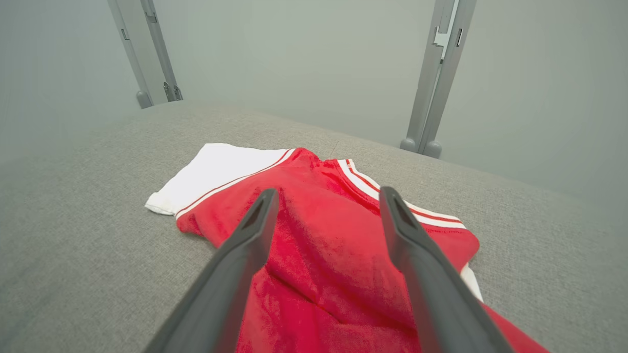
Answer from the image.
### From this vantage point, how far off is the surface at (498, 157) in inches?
23 in

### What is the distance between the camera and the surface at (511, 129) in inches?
21 in

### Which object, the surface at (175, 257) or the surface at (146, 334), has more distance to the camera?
the surface at (175, 257)

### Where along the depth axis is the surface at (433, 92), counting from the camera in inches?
23 in

